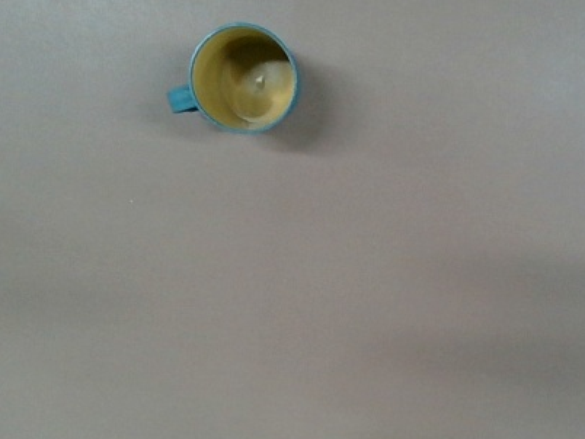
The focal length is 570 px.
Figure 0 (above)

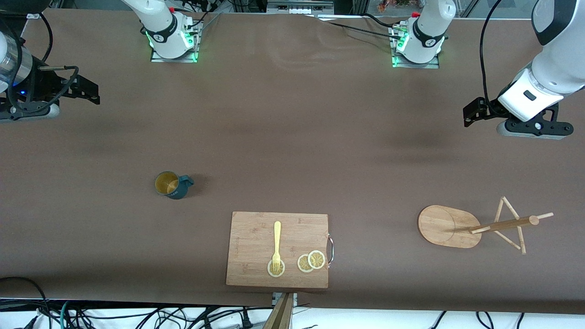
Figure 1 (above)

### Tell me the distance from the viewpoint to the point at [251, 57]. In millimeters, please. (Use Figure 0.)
Approx. 541 mm

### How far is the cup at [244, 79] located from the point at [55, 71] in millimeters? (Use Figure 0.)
Approx. 175 mm

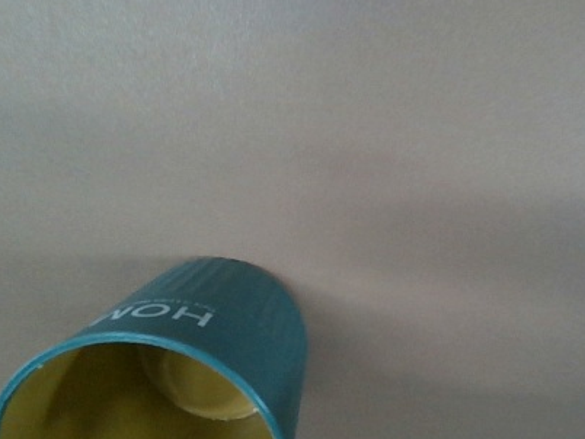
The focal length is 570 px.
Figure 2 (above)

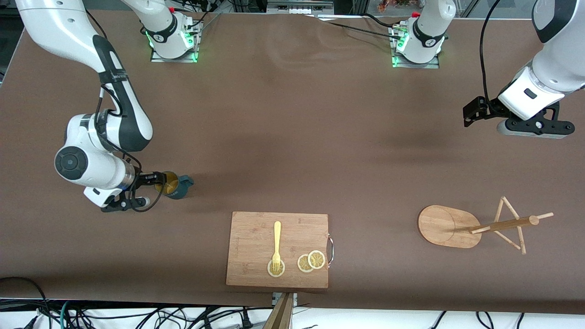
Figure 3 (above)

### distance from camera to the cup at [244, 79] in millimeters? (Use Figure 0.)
Approx. 546 mm

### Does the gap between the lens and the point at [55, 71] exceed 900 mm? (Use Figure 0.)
No

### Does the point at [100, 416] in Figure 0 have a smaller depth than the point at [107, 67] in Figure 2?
No

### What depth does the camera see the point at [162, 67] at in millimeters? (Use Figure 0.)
Approx. 552 mm

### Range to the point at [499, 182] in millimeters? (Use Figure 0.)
Approx. 545 mm

